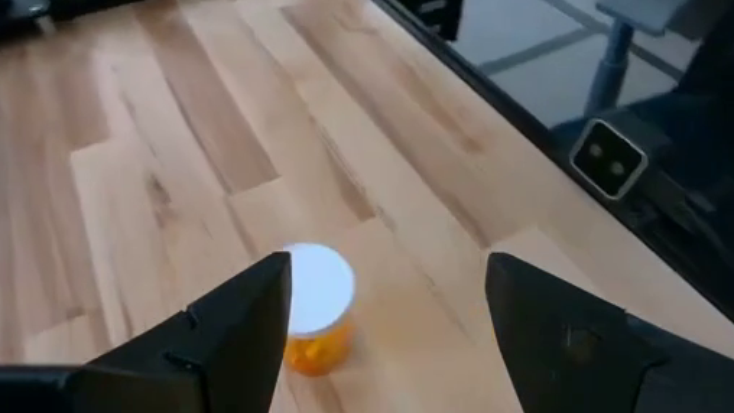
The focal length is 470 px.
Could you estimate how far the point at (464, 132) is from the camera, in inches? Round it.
About 14 inches.
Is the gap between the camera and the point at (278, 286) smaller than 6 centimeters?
No.
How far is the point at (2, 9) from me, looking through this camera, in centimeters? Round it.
About 42 centimeters.
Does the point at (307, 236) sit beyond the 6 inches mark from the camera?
Yes.
